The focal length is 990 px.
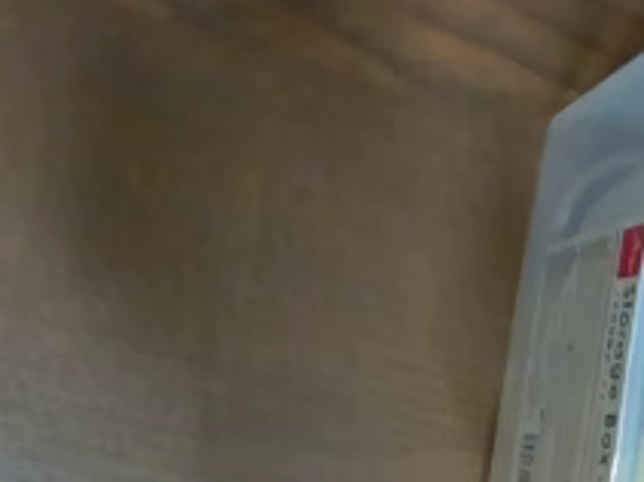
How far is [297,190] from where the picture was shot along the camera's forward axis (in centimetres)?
29.7

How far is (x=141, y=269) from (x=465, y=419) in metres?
0.11

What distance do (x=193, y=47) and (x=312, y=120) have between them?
0.04 m

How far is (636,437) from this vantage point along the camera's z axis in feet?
0.66

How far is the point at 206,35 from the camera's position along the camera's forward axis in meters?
0.29

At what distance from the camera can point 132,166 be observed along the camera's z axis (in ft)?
0.94

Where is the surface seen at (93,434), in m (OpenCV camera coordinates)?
(-0.065, 0.055, 0.274)

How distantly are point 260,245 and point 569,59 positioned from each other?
0.11 meters

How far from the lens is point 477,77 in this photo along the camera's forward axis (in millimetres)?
315

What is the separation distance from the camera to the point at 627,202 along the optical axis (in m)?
0.23

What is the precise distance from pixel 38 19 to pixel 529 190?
0.15 metres

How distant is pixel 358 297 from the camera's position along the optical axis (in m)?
0.30

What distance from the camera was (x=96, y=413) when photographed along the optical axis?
275mm

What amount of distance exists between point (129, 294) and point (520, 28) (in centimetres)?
14.5

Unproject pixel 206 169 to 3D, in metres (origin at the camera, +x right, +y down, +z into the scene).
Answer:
(-0.035, -0.021, 0.291)

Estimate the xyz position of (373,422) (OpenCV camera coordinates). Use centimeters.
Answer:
(1.5, 5.4, 29.4)

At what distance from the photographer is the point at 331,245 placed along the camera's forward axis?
0.30 m
